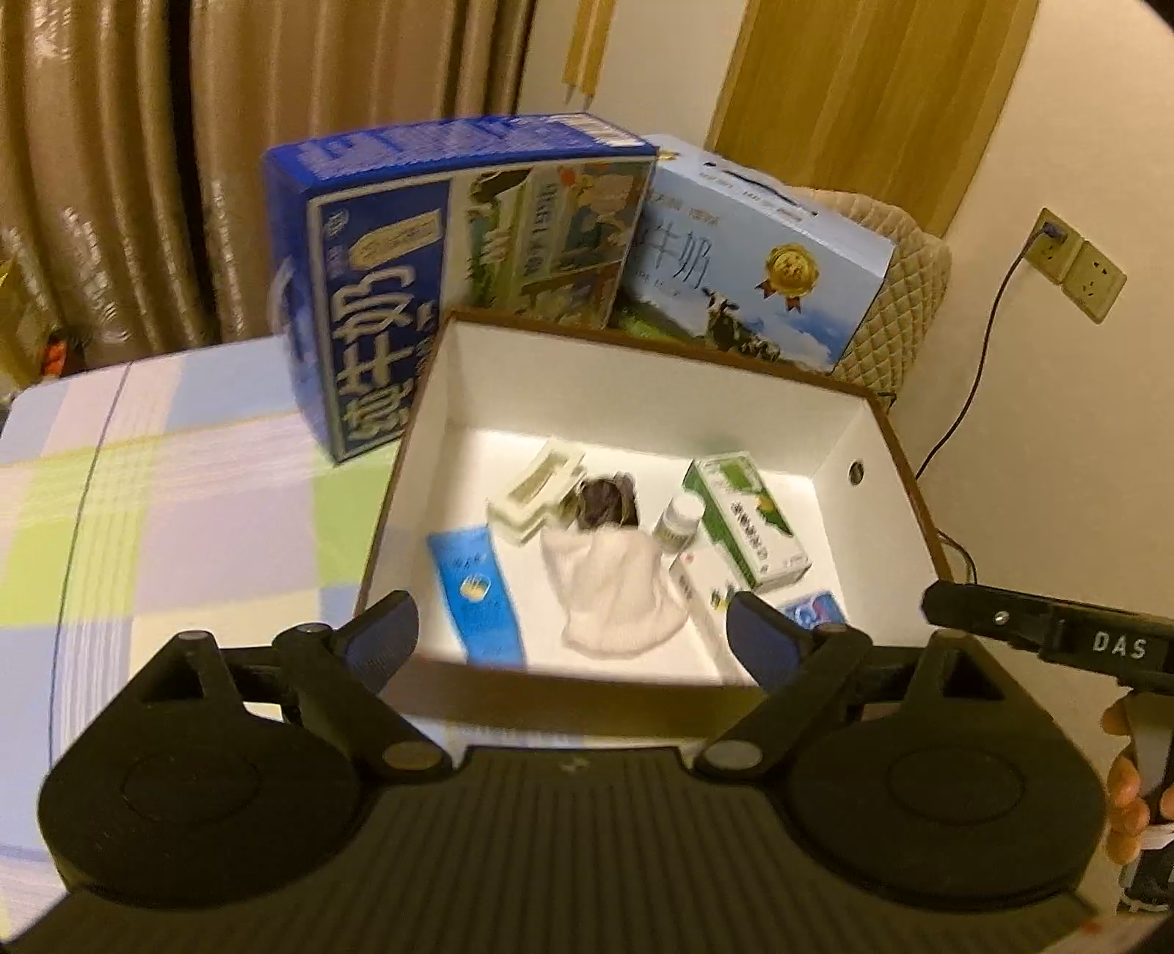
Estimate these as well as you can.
width of the white cloth at (609,577) in scene - 7.4 centimeters
d(the blue tube at (478,604), the small white bottle at (679,525)) - 14.9 centimeters
more remote of the small white bottle and the white cloth at (609,577) - The small white bottle
distance camera to the blue tube - 34.1 centimeters
